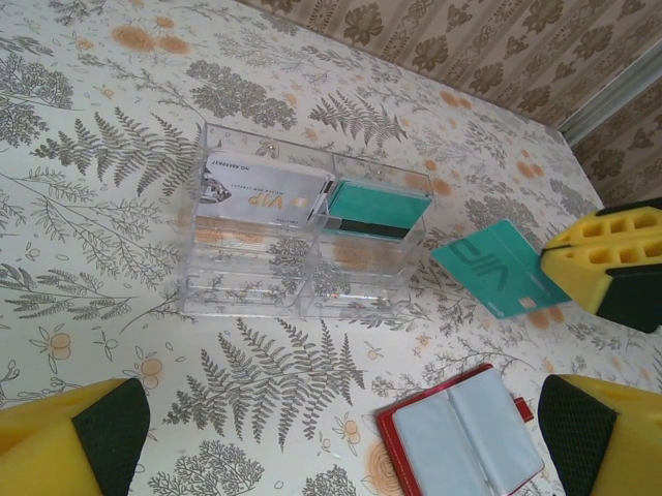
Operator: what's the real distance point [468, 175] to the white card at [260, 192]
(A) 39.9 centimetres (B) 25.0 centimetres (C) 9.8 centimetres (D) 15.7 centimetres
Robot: A
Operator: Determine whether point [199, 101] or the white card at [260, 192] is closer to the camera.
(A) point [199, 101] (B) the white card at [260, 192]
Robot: B
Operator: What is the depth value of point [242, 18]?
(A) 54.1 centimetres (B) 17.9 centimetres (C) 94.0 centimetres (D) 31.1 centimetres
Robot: A
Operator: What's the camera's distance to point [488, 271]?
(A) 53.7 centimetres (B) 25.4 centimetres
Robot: B
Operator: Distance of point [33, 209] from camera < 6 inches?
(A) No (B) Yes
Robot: A
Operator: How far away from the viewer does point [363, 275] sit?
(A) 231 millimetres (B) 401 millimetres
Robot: B
